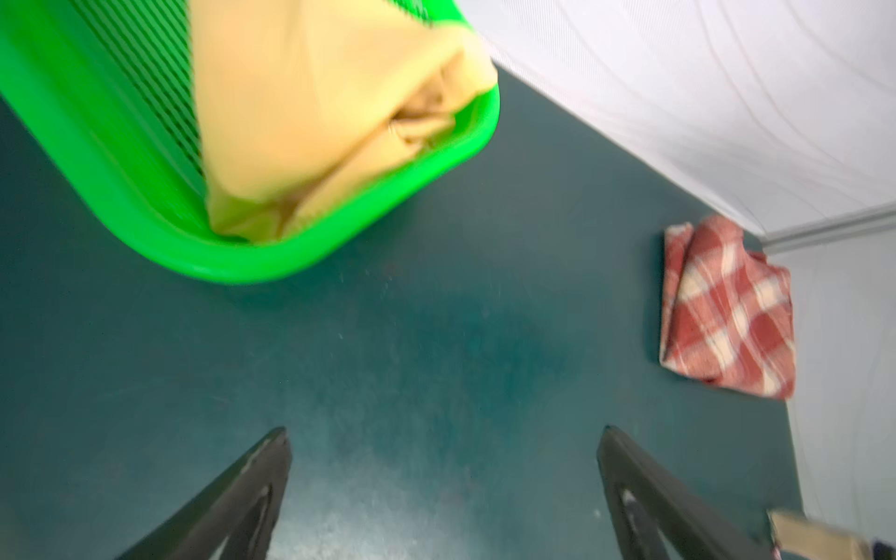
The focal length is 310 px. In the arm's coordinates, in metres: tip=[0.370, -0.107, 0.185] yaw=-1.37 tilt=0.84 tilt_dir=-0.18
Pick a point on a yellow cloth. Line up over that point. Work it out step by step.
Yellow cloth: at (328, 84)
Where the gripper would land: (355, 405)
Offset right in the image ~ -0.045 m
Offset up in the image ~ 0.180 m
Image right, in the arm's axes = (cos(yaw), sin(yaw)) = (cos(-1.37), sin(-1.37)) = (0.199, -0.980)
Image up, in the arm's axes = (-sin(yaw), cos(yaw)) = (0.980, 0.199)
Move = offset right * image right + offset up * image up = -0.045 * (0.199, -0.980) + 0.180 * (0.980, 0.199) = (0.167, 0.080) m
New position = tip + move = (0.370, -0.107) + (0.167, 0.080) = (0.537, -0.027) m
Length of the move = sqrt(0.167**2 + 0.080**2) = 0.185 m
Lined up already (within 0.02 m)? 0.185 >= 0.02, so no
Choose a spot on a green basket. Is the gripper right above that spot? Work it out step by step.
Green basket: at (94, 59)
Where the gripper would land: (355, 405)
Offset right in the image ~ -0.201 m
Offset up in the image ~ 0.224 m
Image right, in the arm's axes = (cos(yaw), sin(yaw)) = (cos(-1.37), sin(-1.37)) = (0.199, -0.980)
Image up, in the arm's axes = (-sin(yaw), cos(yaw)) = (0.980, 0.199)
Move = offset right * image right + offset up * image up = -0.201 * (0.199, -0.980) + 0.224 * (0.980, 0.199) = (0.180, 0.242) m
New position = tip + move = (0.370, -0.107) + (0.180, 0.242) = (0.550, 0.135) m
Length of the move = sqrt(0.180**2 + 0.242**2) = 0.302 m
Lined up (within 0.02 m)? 0.302 >= 0.02, so no
